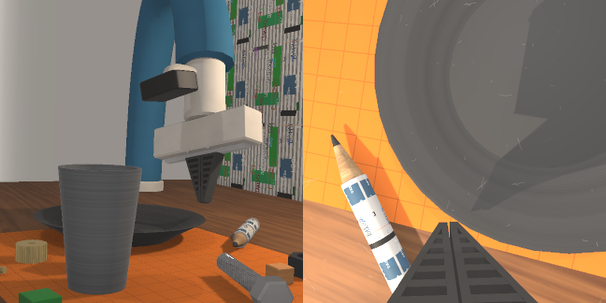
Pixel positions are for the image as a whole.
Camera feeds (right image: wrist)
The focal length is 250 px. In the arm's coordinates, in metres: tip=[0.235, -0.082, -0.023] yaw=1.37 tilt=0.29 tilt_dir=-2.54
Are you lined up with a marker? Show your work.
Marker: pixel (372, 218)
Spot straight below the gripper: (457, 212)
Offset right in the image ≈ -0.055 m
Offset up in the image ≈ -0.001 m
Image right, in the arm's axes = (cos(yaw), sin(yaw)) = (cos(1.37), sin(1.37)) = (0.199, 0.980)
Image up, in the arm's axes = (-sin(yaw), cos(yaw)) = (-0.980, 0.199)
Move = offset right × image right + offset up × image up = -0.055 × (0.199, 0.980) + (-0.001) × (-0.980, 0.199) = (-0.010, -0.054) m
New position = tip + move = (0.235, -0.082) + (-0.010, -0.054) = (0.225, -0.136) m
Length of the move = √((-0.010)² + (-0.054)²) = 0.055 m
Lined up (within 0.02 m)? 0.055 ≥ 0.02, so no
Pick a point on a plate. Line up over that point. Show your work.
Plate: pixel (514, 115)
Spot straight below the gripper: (457, 212)
Offset right in the image ≈ 0.038 m
Offset up in the image ≈ 0.064 m
Image right, in the arm's axes = (cos(yaw), sin(yaw)) = (cos(1.37), sin(1.37)) = (0.199, 0.980)
Image up, in the arm's axes = (-sin(yaw), cos(yaw)) = (-0.980, 0.199)
Move = offset right × image right + offset up × image up = 0.038 × (0.199, 0.980) + 0.064 × (-0.980, 0.199) = (-0.055, 0.050) m
New position = tip + move = (0.235, -0.082) + (-0.055, 0.050) = (0.180, -0.032) m
Length of the move = √((-0.055)² + 0.050²) = 0.074 m
Lined up before moving (within 0.02 m)? 0.074 ≥ 0.02, so no
